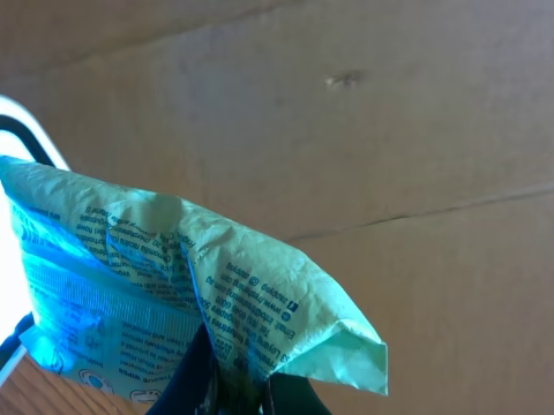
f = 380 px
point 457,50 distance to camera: 0.205m.
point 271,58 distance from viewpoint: 0.200m.
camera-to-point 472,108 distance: 0.221m.
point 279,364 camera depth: 0.069m.
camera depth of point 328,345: 0.076m.
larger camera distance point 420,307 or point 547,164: Point 420,307.
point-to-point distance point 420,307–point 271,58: 0.213m.
